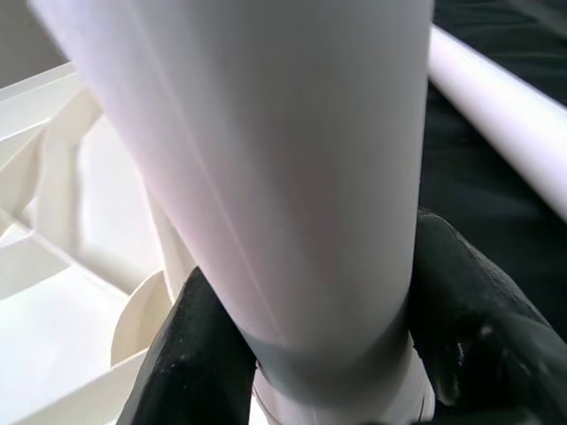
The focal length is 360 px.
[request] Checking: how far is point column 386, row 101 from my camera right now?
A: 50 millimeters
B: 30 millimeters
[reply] A
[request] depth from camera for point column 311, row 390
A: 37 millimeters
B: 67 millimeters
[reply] B
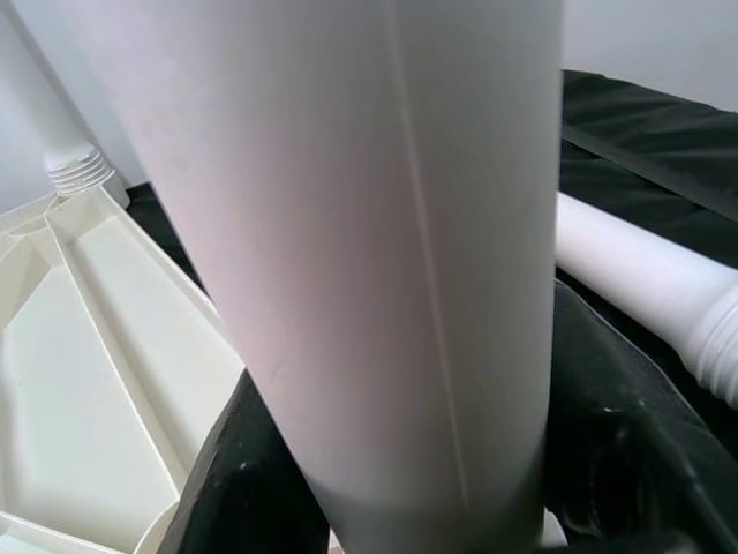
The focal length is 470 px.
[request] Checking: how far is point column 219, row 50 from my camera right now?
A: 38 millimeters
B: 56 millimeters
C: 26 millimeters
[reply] A
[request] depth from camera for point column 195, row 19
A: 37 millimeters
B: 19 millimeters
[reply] A
